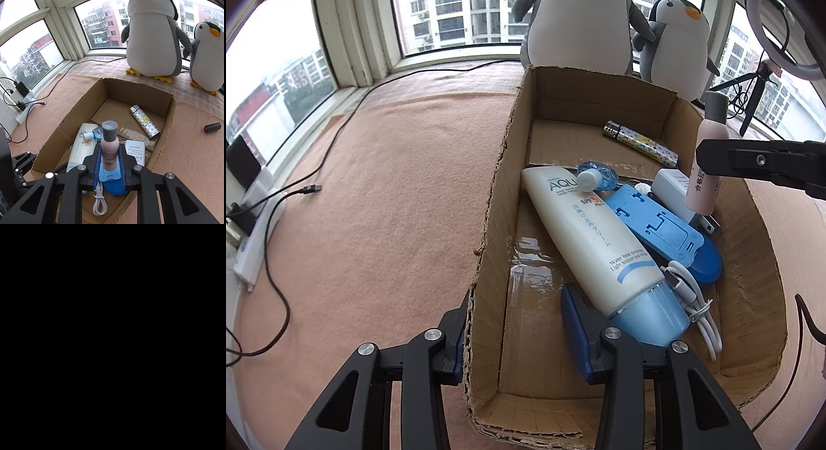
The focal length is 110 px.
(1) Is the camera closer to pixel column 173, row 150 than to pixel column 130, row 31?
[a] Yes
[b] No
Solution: a
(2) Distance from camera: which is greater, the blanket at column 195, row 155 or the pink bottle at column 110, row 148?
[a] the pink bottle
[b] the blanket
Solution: b
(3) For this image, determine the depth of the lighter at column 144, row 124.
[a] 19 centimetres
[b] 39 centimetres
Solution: a
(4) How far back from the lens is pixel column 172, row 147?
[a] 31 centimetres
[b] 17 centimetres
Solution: b
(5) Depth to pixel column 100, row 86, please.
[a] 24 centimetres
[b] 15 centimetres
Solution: a
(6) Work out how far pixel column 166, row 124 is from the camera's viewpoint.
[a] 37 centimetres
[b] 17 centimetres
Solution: b
